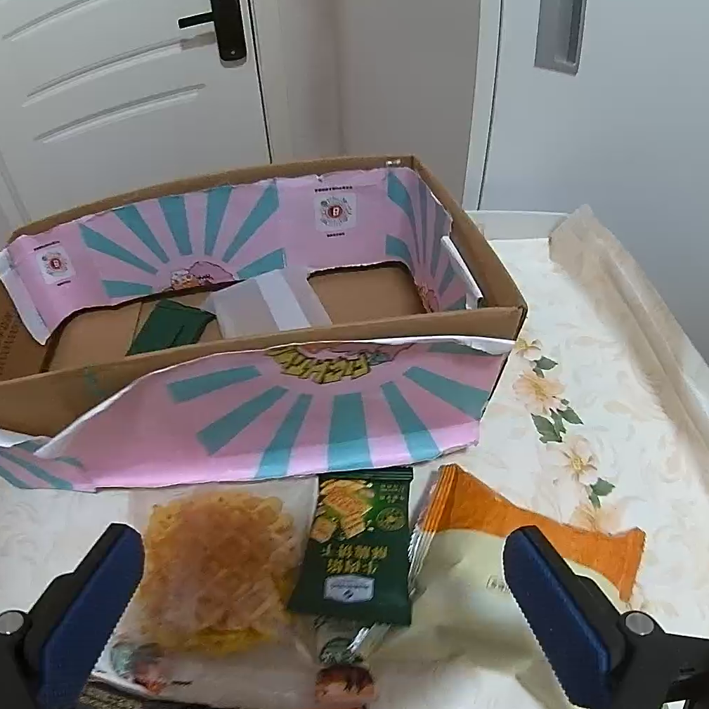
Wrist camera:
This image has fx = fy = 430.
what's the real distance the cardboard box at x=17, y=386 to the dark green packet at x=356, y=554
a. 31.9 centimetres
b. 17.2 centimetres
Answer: b
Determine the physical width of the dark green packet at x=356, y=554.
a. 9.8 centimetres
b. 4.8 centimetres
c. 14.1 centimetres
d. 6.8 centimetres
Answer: b
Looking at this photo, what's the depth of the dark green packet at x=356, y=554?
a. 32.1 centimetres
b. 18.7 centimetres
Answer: b
